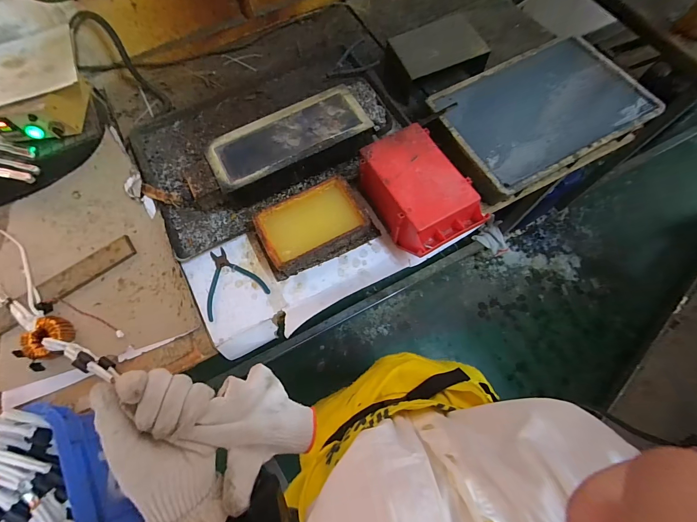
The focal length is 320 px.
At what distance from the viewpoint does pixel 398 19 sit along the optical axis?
3.030 ft

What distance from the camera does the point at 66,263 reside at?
0.708 metres

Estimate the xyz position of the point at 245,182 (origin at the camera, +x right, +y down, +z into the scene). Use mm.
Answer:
(-206, -158, 631)

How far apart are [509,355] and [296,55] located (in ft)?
4.735

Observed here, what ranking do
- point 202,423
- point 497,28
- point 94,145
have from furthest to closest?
1. point 497,28
2. point 94,145
3. point 202,423

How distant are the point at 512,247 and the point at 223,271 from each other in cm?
148.1

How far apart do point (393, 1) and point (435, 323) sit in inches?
48.35

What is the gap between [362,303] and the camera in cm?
132.2

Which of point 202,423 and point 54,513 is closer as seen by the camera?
point 202,423

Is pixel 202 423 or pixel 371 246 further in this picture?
pixel 371 246

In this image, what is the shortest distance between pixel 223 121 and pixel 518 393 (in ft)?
5.003

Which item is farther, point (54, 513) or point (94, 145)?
point (94, 145)

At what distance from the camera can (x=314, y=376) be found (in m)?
1.371

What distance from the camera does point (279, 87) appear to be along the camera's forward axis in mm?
829

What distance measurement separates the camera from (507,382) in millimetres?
1381

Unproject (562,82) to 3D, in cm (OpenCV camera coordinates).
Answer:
(49.1, -40.9, 72.3)

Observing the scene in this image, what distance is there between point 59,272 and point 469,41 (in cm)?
108.1

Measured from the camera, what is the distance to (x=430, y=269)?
1.363 meters

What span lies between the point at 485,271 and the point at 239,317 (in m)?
1.303

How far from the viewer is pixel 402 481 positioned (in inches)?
8.84

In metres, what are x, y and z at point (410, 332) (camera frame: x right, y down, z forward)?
(0.287, 0.330, 1.451)

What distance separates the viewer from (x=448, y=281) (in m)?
1.532

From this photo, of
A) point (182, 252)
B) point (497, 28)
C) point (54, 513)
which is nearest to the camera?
point (54, 513)
